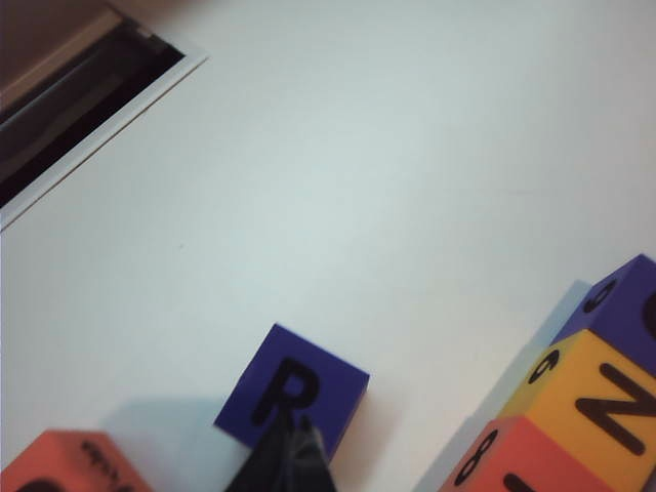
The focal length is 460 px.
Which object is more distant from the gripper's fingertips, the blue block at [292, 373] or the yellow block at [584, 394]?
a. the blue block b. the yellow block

b

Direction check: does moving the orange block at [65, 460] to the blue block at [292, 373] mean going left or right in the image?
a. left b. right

b

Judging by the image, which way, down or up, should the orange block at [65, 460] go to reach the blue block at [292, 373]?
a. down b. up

b

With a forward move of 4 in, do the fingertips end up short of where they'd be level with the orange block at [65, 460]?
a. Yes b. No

b

